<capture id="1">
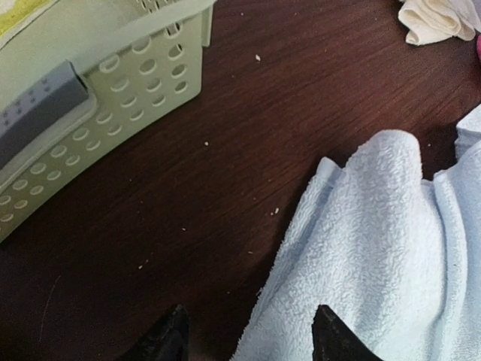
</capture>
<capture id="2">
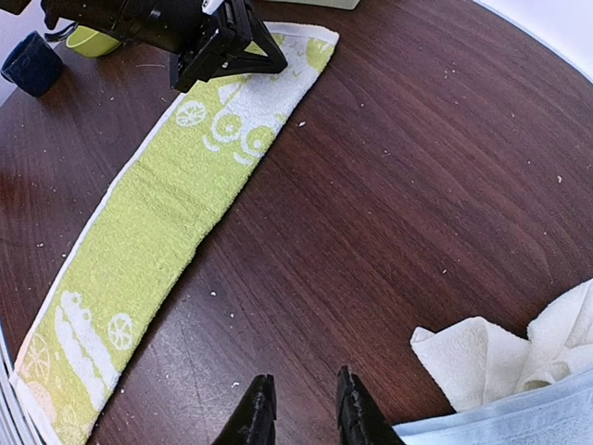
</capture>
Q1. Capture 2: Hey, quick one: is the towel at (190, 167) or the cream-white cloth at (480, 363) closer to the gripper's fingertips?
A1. the cream-white cloth

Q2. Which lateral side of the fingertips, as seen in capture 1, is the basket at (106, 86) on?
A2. left

